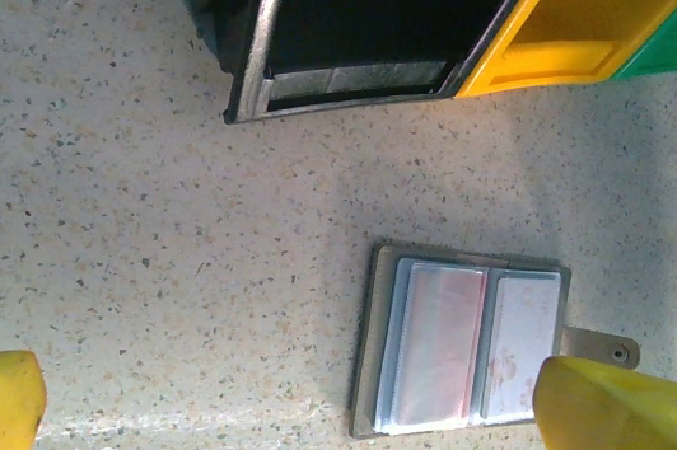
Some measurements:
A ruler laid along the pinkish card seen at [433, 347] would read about 9.2cm.
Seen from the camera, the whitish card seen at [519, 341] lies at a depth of 30.2cm.
